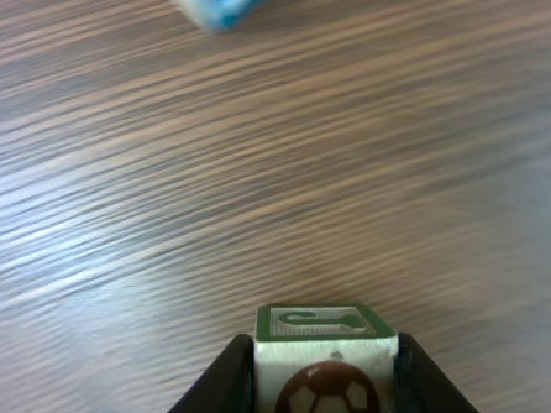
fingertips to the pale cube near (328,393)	0.019 m
